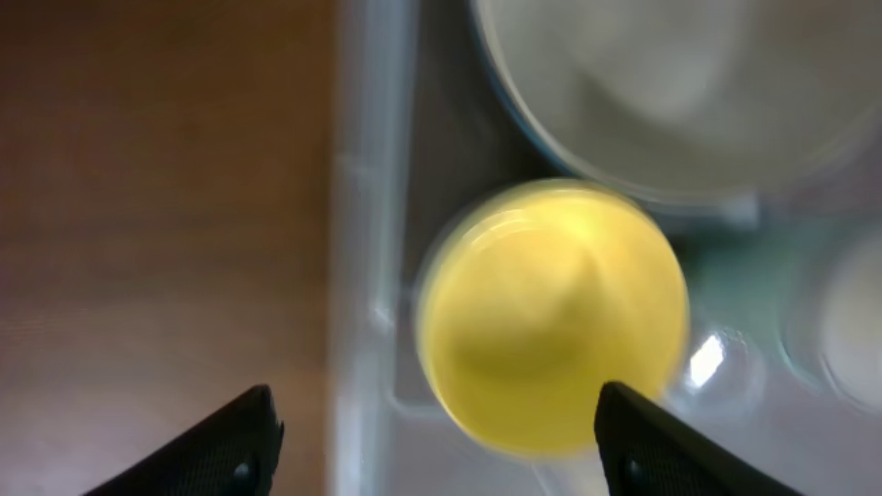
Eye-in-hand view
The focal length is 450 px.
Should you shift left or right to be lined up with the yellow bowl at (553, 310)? Right, I think.
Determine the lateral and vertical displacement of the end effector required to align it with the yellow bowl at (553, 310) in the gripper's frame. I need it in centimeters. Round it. It's 6 centimeters right and 7 centimeters down.
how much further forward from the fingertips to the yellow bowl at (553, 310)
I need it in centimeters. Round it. Looks like 14 centimeters.
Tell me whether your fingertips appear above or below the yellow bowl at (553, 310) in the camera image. In the camera image, the fingertips are below the yellow bowl at (553, 310).
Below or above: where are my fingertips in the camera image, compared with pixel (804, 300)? The fingertips appear below pixel (804, 300) in the camera image.
